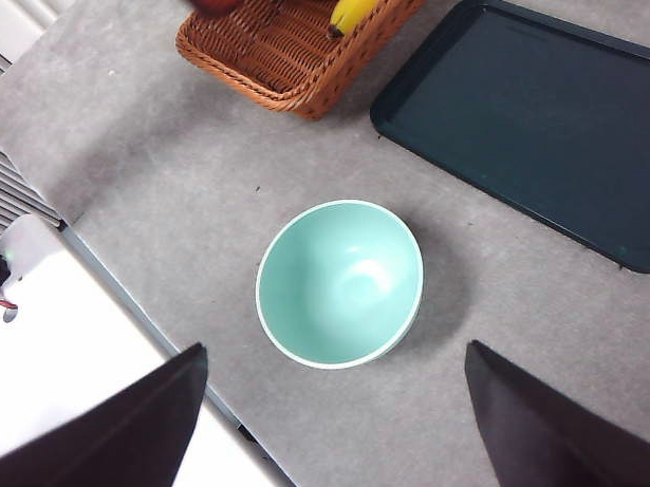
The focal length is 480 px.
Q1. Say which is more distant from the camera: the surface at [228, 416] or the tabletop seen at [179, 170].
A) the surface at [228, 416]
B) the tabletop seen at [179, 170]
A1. B)

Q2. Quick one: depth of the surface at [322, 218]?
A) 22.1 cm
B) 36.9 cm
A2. B)

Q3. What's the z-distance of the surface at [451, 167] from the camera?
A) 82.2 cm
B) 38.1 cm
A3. B)

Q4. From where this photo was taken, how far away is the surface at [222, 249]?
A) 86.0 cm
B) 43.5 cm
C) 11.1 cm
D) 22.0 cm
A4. B)

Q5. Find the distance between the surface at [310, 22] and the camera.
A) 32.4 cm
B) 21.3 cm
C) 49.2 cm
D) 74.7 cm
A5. C)

